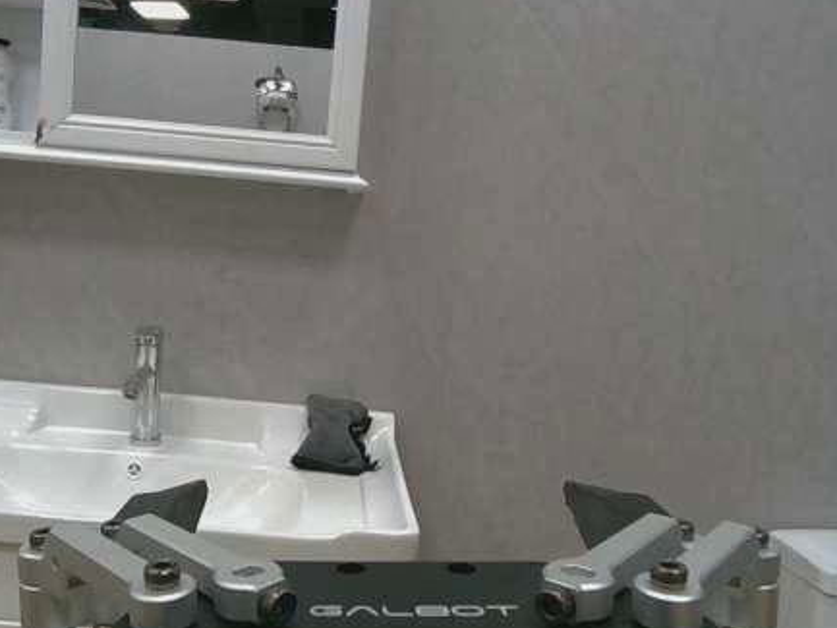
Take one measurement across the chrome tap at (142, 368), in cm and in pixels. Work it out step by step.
Physical size ≈ 19.0 cm
Edges: (139, 443), (144, 327)
Size in the image = √((144 − 139)² + (443 − 327)²) = 116 px
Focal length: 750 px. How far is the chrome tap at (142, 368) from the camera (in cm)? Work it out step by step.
Depth = focal length × physical size ÷ size in the image = 750 × 19.0 ÷ 116 = 122.8 cm
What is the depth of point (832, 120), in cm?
122.7
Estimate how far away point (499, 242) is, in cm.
124.4
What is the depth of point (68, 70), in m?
1.093
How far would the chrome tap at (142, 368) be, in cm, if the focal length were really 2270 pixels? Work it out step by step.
Depth = focal length × physical size ÷ size in the image = 2270 × 19.0 ÷ 116 = 371.8 cm
